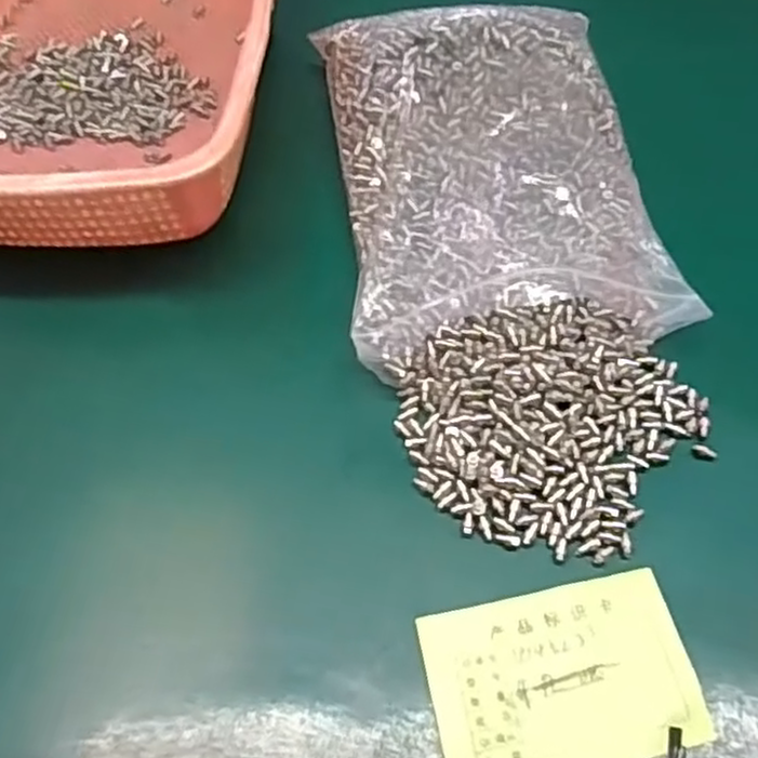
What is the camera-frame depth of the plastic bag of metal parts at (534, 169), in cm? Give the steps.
Opposite edges: (338, 22), (391, 381)
True size across the line of sight: about 19.0 cm
Apparent size = sqrt((391 - 338)^2 + (381 - 22)^2) = 363 px
Focal length: about 800 px
Distance = focal length * true size / apparent size = 800 * 19.0 / 363 = 41.9 cm
